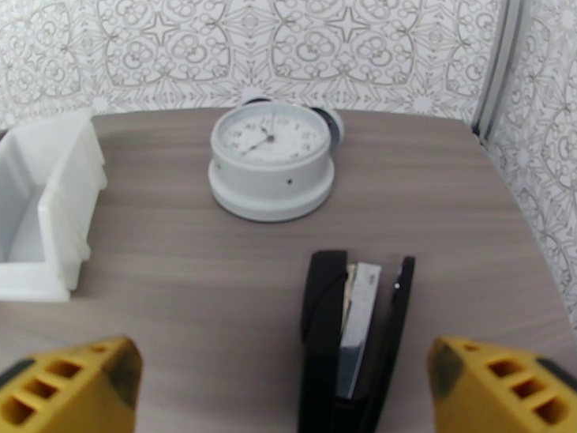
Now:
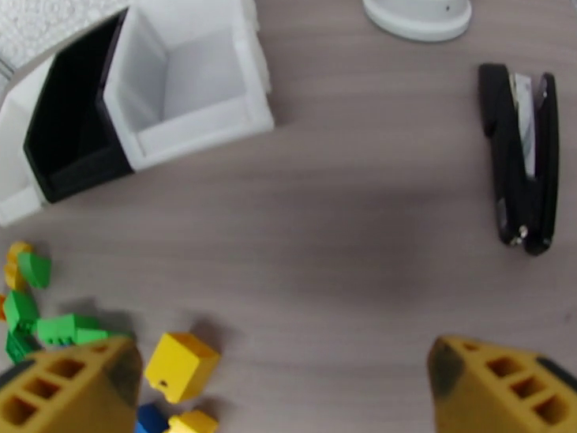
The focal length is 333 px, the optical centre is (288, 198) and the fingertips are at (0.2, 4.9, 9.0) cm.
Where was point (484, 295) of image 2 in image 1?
out of view
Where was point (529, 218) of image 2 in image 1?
out of view
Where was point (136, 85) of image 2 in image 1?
out of view
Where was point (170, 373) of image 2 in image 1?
out of view
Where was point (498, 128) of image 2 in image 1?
[308, 337]
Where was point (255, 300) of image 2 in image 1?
out of view
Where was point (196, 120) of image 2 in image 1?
[10, 272]
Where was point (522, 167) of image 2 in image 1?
[333, 389]
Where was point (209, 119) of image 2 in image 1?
[19, 275]
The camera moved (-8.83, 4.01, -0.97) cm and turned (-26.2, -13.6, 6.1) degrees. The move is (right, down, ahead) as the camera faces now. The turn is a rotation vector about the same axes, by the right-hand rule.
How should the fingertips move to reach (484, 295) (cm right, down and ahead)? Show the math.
In image 1: out of view, so can't triangulate
Estimated depth ≈ 17.9 cm
Right of the camera ≈ 12.8 cm
Down from the camera ≈ 6.3 cm
Offset = (right, down, depth) - fingertips = (12.8, 6.3, 17.9) - (0.2, 4.9, 9.0) = (12.6, 1.4, 8.9) cm
If I closed now, would that point be between the fingertips? no
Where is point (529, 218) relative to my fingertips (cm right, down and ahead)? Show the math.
In image 1: out of view, so can't triangulate
Estimated depth ≈ 16.4 cm
Right of the camera ≈ 15.1 cm
Down from the camera ≈ 1.2 cm
Offset = (right, down, depth) - fingertips = (15.1, 1.2, 16.4) - (0.2, 4.9, 9.0) = (14.9, -3.7, 7.4) cm
If I closed now, would that point be between the fingertips? no
